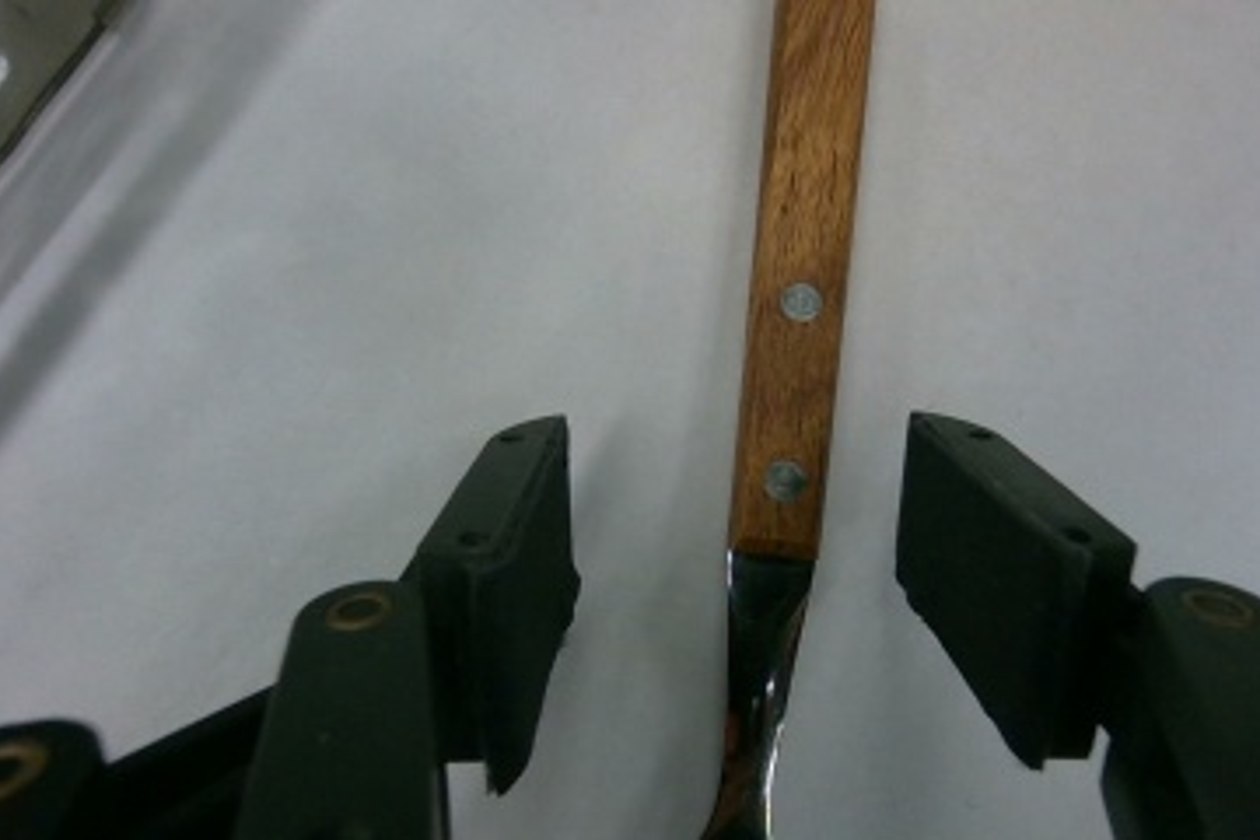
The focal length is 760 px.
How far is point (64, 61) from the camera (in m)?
0.120
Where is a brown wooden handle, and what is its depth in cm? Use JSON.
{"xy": [771, 470], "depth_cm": 9.3}
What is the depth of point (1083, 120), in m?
0.131
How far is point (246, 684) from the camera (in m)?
0.113
